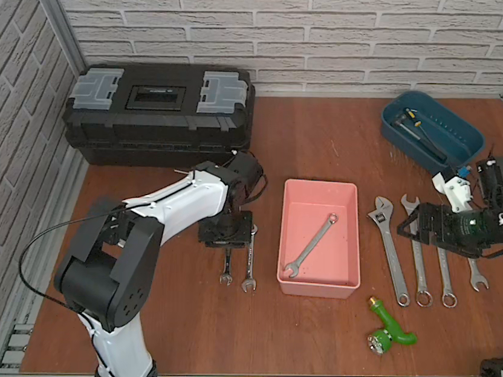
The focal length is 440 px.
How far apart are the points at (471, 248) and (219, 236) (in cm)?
43.4
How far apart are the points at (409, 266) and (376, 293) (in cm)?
9.4
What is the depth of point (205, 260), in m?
0.924
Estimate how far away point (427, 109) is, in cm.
116.5
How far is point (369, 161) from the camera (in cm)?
109.2
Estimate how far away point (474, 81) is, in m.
1.238
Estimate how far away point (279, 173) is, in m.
1.070
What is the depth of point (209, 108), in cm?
96.9
